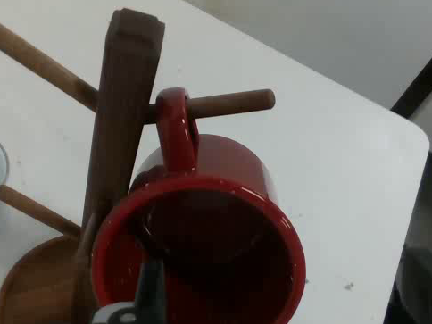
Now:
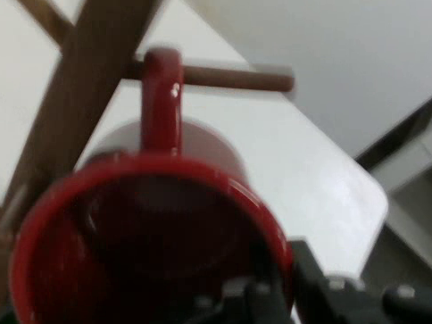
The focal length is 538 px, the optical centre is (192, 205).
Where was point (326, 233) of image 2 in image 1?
[376, 184]
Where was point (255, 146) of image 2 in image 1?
[292, 123]
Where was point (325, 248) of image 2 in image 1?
[379, 198]
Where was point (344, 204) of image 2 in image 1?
[389, 154]
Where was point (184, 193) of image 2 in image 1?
hidden
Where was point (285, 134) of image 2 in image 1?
[317, 104]
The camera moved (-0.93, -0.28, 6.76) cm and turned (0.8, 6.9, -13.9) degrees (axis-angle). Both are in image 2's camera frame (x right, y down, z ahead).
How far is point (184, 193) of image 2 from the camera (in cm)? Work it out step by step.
In image 1: hidden, so can't triangulate
Depth by eye ≈ 23.1 cm
